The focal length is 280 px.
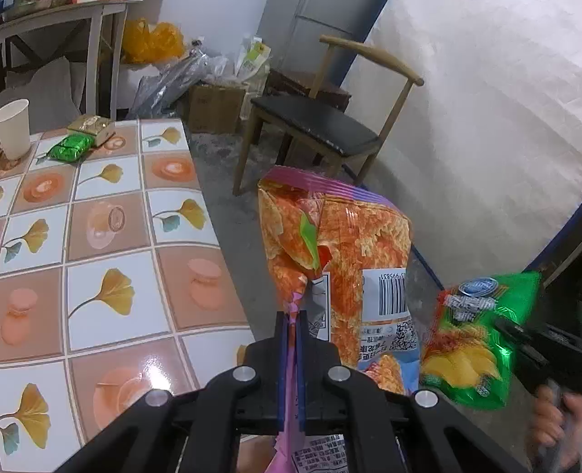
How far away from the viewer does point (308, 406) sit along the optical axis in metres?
0.067

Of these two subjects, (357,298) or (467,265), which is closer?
(357,298)

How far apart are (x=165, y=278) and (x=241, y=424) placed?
20.9 cm

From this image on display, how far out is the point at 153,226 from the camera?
0.932ft

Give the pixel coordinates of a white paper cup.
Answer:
(12, 128)

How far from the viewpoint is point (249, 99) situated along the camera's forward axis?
152.3cm

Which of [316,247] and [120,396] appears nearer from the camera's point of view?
[316,247]

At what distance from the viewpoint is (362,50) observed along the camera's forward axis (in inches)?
35.74

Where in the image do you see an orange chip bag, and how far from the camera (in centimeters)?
(336, 258), 12.7 centimeters

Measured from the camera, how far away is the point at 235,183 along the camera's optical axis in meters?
1.119

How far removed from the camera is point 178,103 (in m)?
1.315

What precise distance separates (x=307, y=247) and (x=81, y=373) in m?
0.197

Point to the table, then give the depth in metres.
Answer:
(77, 253), 0.225 metres

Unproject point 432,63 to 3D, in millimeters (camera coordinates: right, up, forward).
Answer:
(695, 871, 1076)

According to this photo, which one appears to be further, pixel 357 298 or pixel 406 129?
pixel 406 129

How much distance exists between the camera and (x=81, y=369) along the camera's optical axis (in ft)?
0.505

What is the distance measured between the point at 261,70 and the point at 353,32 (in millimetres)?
675

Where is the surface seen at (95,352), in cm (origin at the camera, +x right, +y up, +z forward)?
(-15.6, -8.9, 16.9)

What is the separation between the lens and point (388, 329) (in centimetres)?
12.9

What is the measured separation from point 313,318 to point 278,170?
0.241 feet
